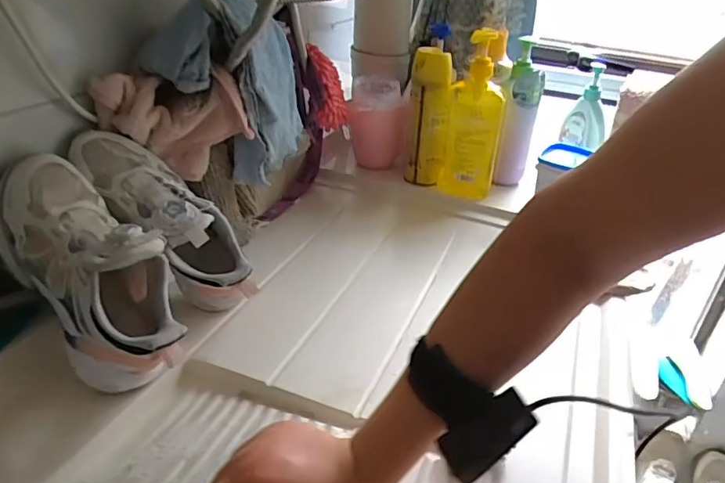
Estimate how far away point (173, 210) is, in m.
0.516
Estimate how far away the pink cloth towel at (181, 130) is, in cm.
58.6
